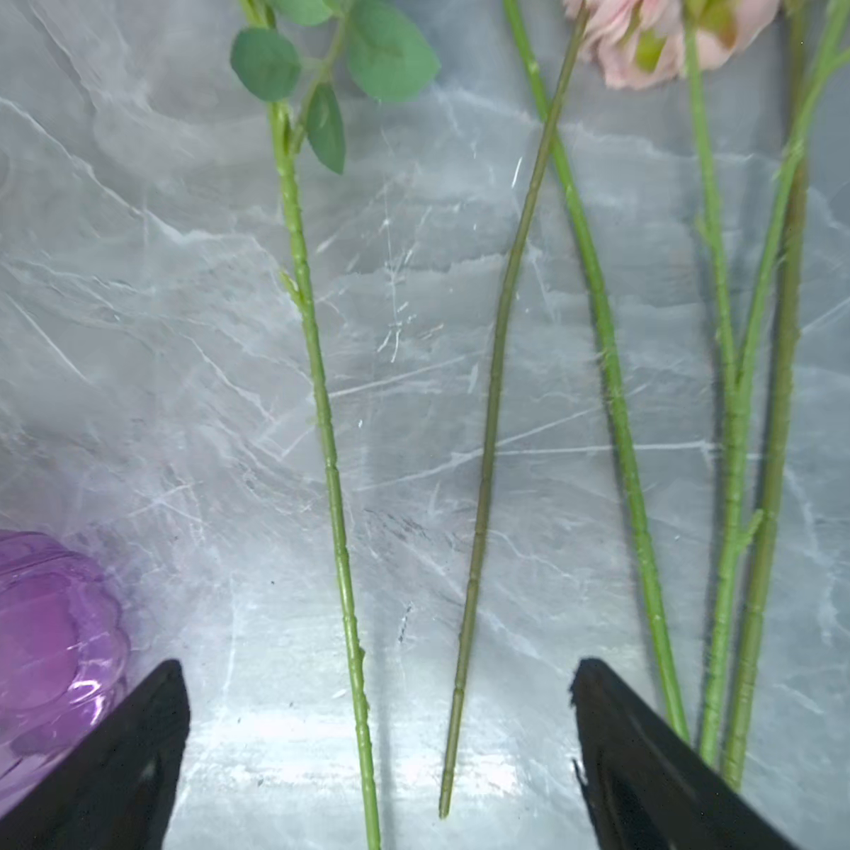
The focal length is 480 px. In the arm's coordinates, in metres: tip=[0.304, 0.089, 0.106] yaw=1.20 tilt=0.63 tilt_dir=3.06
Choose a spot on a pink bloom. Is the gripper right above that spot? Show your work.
Pink bloom: at (610, 33)
Spot straight below the gripper: (423, 582)
Error right in the image ≈ 0.075 m
Error up in the image ≈ 0.189 m
Image right, in the arm's axes = (cos(yaw), sin(yaw)) = (cos(1.20), sin(1.20)) = (0.362, 0.932)
Image up, in the arm's axes = (-sin(yaw), cos(yaw)) = (-0.932, 0.362)
Move = error right · image right + error up · image up = 0.075 · (0.362, 0.932) + 0.189 · (-0.932, 0.362) = (-0.149, 0.138) m
Target = tip + move = (0.304, 0.089) + (-0.149, 0.138) = (0.155, 0.227) m
Distance to move = √((-0.149)² + 0.138²) = 0.203 m
Lined up (within 0.02 m)? 0.203 ≥ 0.02, so no
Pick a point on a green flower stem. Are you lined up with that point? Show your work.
Green flower stem: at (601, 308)
Spot straight below the gripper: (423, 582)
Error right in the image ≈ 0.070 m
Error up in the image ≈ 0.098 m
Image right, in the arm's axes = (cos(yaw), sin(yaw)) = (cos(1.20), sin(1.20)) = (0.362, 0.932)
Image up, in the arm's axes = (-sin(yaw), cos(yaw)) = (-0.932, 0.362)
Move = error right · image right + error up · image up = 0.070 · (0.362, 0.932) + 0.098 · (-0.932, 0.362) = (-0.066, 0.101) m
Target = tip + move = (0.304, 0.089) + (-0.066, 0.101) = (0.238, 0.190) m
Distance to move = √((-0.066)² + 0.101²) = 0.121 m
Lined up (within 0.02 m)? 0.121 ≥ 0.02, so no
